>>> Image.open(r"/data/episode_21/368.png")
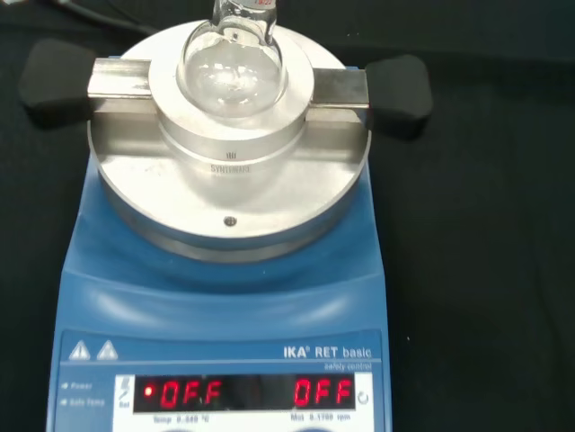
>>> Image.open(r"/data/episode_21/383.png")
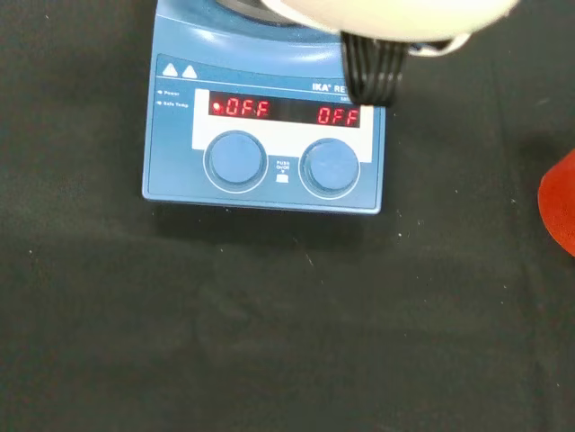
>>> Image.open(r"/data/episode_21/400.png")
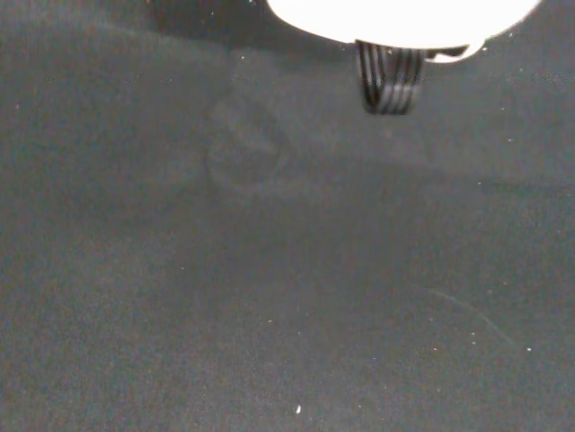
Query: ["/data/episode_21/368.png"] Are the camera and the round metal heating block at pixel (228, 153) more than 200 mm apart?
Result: yes
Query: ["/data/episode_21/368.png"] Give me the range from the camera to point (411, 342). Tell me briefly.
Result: 325 mm or so.
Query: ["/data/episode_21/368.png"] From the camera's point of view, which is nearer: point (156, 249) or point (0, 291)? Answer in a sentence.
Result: Pretty sure it's point (156, 249).
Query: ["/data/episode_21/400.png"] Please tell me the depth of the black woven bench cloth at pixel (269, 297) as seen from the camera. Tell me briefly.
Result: 259 mm.
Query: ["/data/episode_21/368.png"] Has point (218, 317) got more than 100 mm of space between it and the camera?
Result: yes
